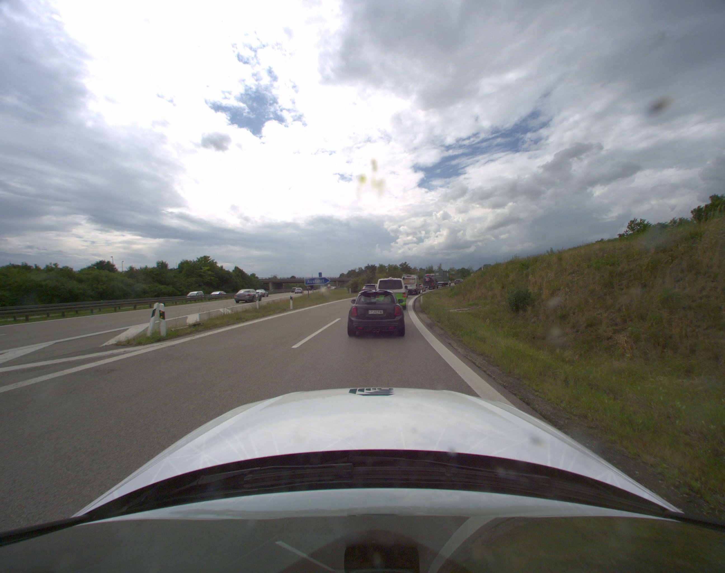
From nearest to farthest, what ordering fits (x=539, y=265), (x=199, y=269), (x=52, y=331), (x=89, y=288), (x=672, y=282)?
(x=672, y=282), (x=52, y=331), (x=539, y=265), (x=89, y=288), (x=199, y=269)

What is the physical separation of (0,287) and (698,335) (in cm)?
5713

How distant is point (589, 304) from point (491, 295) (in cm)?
781

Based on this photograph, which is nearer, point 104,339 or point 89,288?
point 104,339

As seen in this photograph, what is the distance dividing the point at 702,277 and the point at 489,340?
523cm

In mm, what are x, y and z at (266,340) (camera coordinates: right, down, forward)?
(-2916, 1606, 7871)

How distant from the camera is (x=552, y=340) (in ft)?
25.7

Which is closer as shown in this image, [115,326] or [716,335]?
[716,335]

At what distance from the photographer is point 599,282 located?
9.69 meters

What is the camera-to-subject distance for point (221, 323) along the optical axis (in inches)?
433

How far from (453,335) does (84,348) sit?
33.3ft

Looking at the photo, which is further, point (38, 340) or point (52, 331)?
point (52, 331)

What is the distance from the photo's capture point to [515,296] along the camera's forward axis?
1200 cm

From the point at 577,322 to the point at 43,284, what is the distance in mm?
52981

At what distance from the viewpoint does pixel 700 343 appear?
16.9 ft

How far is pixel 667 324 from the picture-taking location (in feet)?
20.1

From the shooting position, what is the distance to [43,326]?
13060mm

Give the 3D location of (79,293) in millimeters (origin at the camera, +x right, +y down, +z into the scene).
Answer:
(-39478, 1177, 37106)

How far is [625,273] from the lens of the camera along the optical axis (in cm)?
904

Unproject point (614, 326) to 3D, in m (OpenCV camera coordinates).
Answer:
(6.63, 1.09, 7.29)

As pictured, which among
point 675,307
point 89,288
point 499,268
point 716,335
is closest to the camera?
point 716,335

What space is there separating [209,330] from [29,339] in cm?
556

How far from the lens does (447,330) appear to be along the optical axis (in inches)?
361
